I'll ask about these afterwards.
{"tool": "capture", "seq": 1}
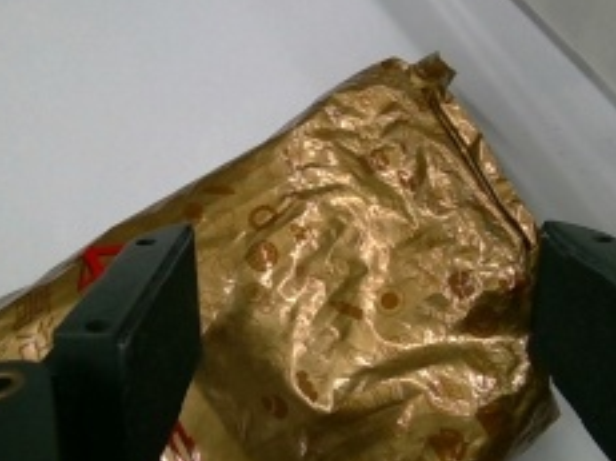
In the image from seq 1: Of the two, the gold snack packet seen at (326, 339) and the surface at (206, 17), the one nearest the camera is the gold snack packet seen at (326, 339).
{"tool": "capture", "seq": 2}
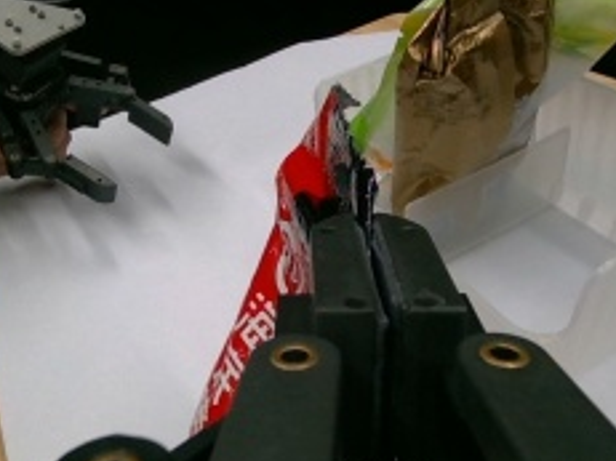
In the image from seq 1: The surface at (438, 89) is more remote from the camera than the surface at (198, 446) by 0.022 m.
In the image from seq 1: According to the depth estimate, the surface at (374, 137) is 0.119 m from the camera.
